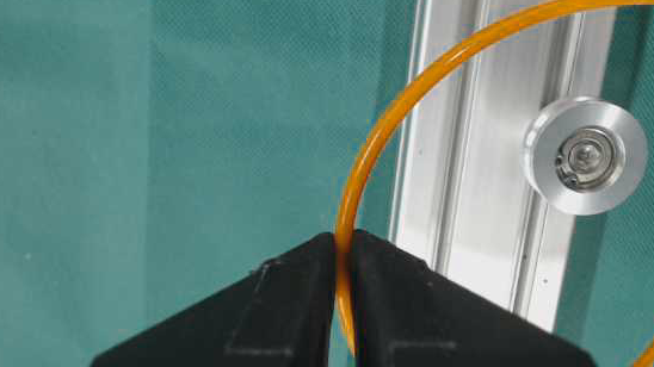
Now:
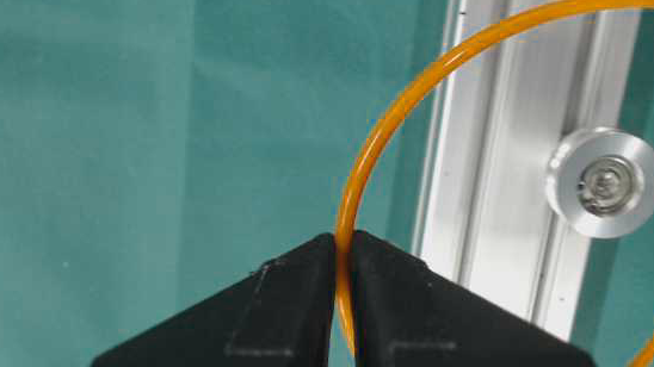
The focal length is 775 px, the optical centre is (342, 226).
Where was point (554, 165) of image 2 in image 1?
[532, 138]
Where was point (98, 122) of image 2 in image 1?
[56, 106]
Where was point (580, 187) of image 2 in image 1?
[559, 162]
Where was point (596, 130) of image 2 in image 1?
[576, 99]
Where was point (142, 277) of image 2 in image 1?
[110, 267]
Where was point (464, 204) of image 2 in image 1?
[441, 183]
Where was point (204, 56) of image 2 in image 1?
[165, 34]
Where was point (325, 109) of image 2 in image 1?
[294, 86]
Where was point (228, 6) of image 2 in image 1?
out of view
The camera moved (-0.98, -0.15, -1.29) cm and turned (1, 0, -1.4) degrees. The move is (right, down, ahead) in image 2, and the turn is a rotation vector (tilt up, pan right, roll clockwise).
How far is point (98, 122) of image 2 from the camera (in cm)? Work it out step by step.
Same point in image 1: (56, 106)
Lens distortion: small
With the camera's turn undone = (56, 106) rotated by (-1, 0, 1.4) degrees = (60, 113)
Shift in x = 60 − 98 = -38 px
Pixels from centre = 60 − 342 = -282 px
Depth = (focal length × move right − pixels from centre × move ahead) / shift = (775 × (-0.98) − (-282) × (-1.29)) / (-38) = (-759.5 − 363.78) / (-38) = -1123.28 / (-38) = 29.6 cm
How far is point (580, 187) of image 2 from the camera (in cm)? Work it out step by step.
Same point in image 1: (559, 162)
Lens distortion: small
With the camera's turn undone = (559, 162) rotated by (-1, 0, 1.4) degrees = (560, 181)
Shift in x = 560 − 580 = -20 px
Pixels from centre = 560 − 342 = 218 px
Depth = (focal length × move right − pixels from centre × move ahead) / shift = (775 × (-0.98) − 218 × (-1.29)) / (-20) = (-759.5 − (-281.22)) / (-20) = -478.28 / (-20) = 23.9 cm
